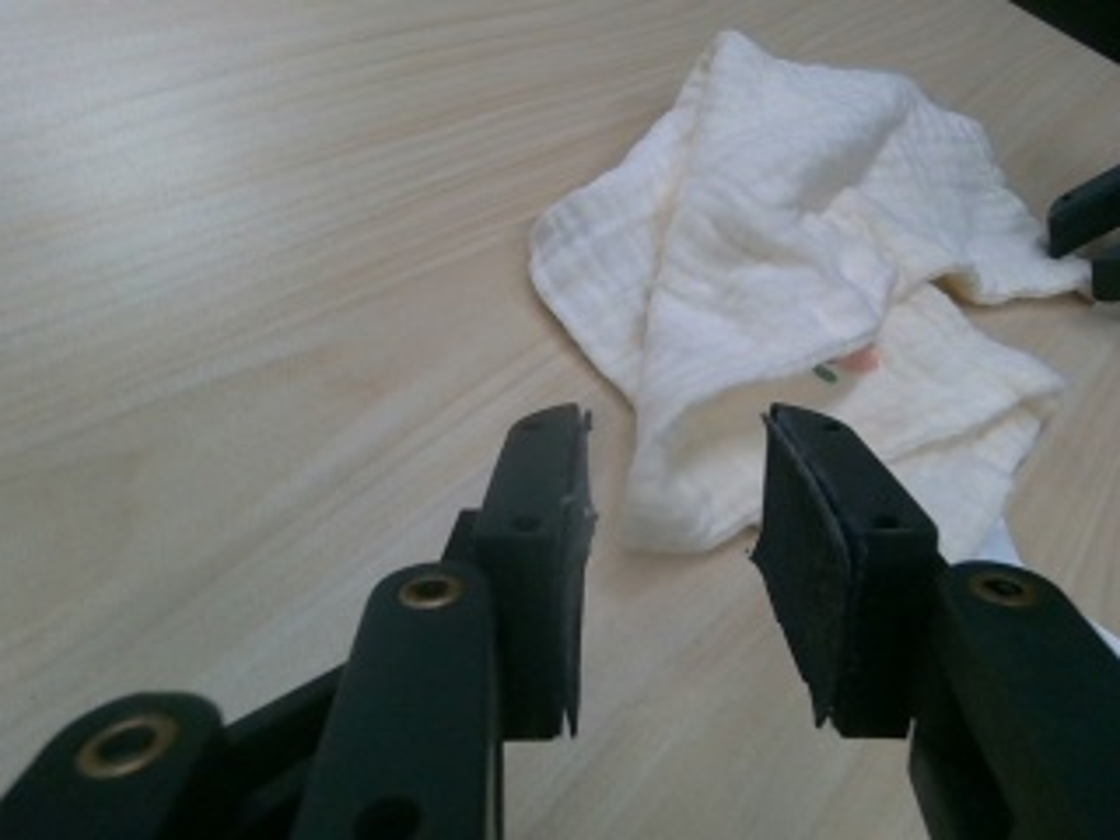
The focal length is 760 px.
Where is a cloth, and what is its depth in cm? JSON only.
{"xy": [743, 260], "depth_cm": 21.2}
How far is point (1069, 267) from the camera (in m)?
0.28
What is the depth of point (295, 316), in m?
0.19
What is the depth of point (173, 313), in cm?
18.2
